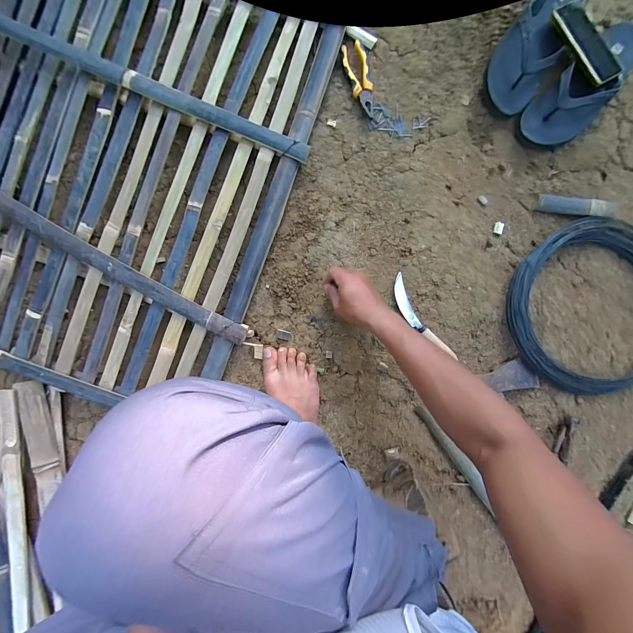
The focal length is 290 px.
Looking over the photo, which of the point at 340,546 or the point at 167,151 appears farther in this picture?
the point at 167,151

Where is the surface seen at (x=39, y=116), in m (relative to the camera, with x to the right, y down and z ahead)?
(-0.573, -0.415, 0.593)

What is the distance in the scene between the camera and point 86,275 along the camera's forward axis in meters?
0.582

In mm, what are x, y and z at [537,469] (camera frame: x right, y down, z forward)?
(204, 141, 265)

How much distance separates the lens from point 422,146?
596 mm

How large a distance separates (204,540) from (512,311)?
0.602m

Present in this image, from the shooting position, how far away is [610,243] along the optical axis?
573mm

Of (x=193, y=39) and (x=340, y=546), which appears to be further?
(x=193, y=39)

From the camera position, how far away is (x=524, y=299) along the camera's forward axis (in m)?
0.543

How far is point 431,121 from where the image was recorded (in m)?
0.592

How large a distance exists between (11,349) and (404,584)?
2.672ft

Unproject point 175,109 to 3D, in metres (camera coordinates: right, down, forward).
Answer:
(-0.273, -0.400, 0.554)

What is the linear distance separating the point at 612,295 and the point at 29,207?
46.59 inches

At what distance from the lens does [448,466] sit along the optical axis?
1.871 ft

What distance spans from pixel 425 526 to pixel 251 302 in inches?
18.25

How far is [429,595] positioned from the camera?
0.283 metres

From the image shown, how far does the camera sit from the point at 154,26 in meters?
0.586

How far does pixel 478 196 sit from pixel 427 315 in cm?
27.9

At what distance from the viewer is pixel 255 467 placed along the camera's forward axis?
0.167 m

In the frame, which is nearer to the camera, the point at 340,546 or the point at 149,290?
the point at 340,546

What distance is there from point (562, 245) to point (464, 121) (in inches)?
12.66
